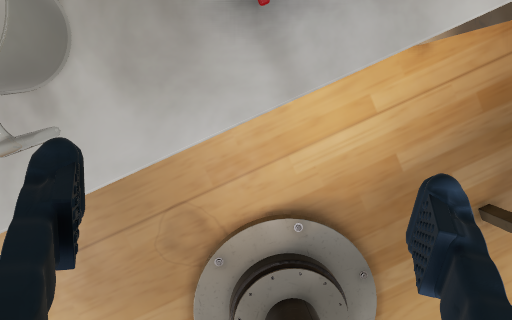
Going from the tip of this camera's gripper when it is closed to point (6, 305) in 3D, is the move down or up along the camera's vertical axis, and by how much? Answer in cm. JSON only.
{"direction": "down", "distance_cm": 1.8}

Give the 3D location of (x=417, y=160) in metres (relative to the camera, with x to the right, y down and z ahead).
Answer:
(0.478, 0.001, 1.343)

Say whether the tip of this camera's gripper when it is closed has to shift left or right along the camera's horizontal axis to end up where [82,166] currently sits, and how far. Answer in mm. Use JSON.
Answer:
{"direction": "left", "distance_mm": 60}

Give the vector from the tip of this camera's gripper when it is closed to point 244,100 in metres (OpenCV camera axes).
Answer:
(-0.009, -0.068, 0.248)

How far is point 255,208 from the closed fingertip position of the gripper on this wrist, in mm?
1153

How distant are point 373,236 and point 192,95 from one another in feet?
3.510

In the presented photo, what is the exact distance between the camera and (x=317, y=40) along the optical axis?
42.2 centimetres

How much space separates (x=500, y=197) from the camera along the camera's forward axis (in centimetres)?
138.1

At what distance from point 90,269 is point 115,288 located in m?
0.090

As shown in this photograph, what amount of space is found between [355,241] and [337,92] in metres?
0.447

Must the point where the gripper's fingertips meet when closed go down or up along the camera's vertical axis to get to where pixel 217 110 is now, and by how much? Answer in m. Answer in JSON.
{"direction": "up", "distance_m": 0.059}

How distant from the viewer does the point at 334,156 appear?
1.321 m

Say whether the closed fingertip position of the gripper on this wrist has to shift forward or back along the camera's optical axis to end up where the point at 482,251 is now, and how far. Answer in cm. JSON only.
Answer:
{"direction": "back", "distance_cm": 4.0}

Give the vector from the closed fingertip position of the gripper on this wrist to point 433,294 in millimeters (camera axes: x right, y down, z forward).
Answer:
(60, 32, -27)

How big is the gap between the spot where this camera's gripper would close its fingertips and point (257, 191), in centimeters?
114.2

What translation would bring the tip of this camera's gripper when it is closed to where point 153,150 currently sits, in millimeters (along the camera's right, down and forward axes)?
(-94, -21, 247)

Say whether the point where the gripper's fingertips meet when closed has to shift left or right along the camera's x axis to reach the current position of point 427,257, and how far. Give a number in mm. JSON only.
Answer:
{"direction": "right", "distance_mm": 57}

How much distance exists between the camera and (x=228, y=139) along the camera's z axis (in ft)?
4.228

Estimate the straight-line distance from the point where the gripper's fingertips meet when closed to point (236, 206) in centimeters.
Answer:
114.8

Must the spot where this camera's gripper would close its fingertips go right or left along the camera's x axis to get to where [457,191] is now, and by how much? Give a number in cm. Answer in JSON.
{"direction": "right", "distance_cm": 7.4}
